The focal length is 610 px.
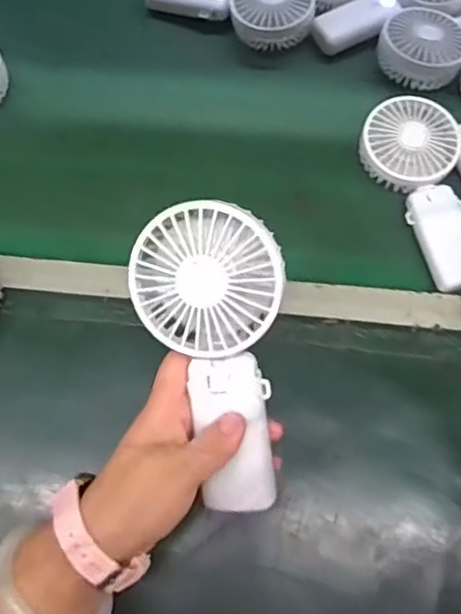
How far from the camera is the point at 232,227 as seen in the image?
0.330m

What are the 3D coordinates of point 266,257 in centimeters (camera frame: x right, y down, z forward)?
(2.0, -2.8, 33.1)

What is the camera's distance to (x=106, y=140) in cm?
60.1

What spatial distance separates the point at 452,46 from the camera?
22.63 inches

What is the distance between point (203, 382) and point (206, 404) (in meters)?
0.013

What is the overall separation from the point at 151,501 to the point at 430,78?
479 millimetres

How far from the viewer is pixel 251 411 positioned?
0.364m

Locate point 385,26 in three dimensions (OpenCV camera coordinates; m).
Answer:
(0.157, -0.285, 0.587)

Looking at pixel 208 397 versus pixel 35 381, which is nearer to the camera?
pixel 208 397

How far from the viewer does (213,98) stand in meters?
0.621

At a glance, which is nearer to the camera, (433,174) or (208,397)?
(208,397)

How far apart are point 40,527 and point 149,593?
0.486 ft

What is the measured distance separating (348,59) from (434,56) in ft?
0.294

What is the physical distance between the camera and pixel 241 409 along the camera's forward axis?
362 mm

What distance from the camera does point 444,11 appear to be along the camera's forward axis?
606 mm

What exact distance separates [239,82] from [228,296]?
0.372 meters

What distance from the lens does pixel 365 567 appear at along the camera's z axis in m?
0.463

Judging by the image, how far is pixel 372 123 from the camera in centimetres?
55.1

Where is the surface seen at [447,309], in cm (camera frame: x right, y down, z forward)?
(18.5, 0.0, 52.6)

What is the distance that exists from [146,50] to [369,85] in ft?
0.790
